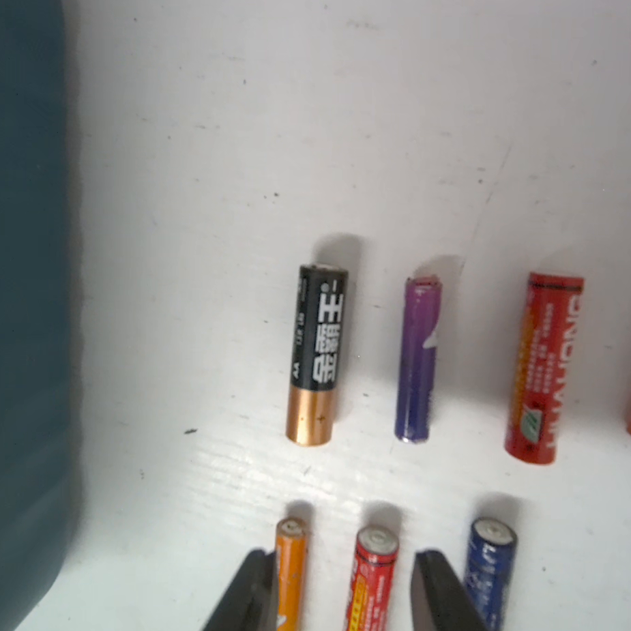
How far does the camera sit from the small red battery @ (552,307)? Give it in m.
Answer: 0.113 m or so.
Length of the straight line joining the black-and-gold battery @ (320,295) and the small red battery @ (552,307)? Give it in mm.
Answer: ~58 mm
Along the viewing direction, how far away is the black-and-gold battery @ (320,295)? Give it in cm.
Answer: 12.2 cm from the camera.
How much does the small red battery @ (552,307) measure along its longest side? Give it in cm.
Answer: 4.5 cm end to end.
